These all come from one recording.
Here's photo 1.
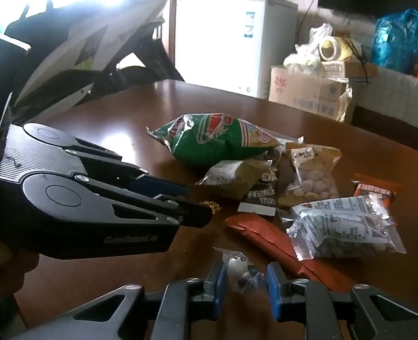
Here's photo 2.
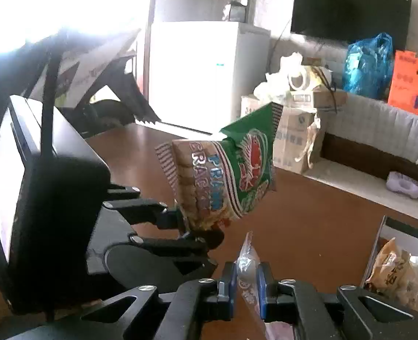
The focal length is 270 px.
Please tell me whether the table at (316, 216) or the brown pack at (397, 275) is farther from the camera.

the table

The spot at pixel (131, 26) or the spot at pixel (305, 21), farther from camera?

the spot at pixel (305, 21)

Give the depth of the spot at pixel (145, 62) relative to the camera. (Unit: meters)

approximately 2.26 m

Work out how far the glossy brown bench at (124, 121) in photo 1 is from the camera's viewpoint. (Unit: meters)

approximately 0.49 m

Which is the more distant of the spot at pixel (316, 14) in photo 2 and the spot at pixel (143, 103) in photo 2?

the spot at pixel (316, 14) in photo 2

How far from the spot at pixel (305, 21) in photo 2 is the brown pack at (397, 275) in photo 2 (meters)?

approximately 2.17 m

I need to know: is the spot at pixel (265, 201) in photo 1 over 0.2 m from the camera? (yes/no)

yes

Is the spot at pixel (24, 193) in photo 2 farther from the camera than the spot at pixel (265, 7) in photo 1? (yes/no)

no

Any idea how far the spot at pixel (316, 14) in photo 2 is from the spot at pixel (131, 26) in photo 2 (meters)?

approximately 1.46 m

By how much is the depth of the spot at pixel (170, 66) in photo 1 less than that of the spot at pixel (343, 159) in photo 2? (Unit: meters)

0.39 m

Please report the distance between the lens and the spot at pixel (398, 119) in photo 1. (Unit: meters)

approximately 1.43 m

